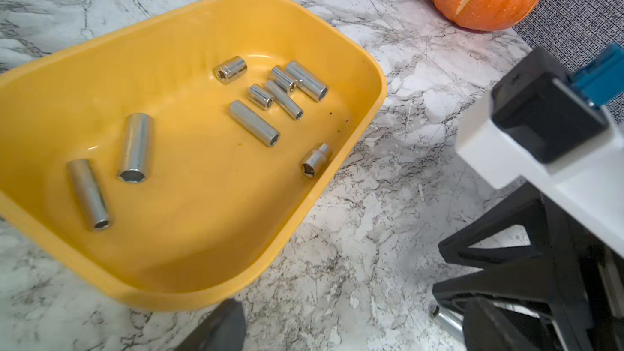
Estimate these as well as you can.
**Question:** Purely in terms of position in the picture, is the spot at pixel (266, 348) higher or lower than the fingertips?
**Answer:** lower

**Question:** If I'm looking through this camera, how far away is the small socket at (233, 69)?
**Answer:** ~26 cm

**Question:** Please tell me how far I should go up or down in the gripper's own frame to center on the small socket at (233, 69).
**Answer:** up: 3 cm

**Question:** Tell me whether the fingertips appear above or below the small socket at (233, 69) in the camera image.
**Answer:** below

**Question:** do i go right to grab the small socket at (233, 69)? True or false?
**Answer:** false

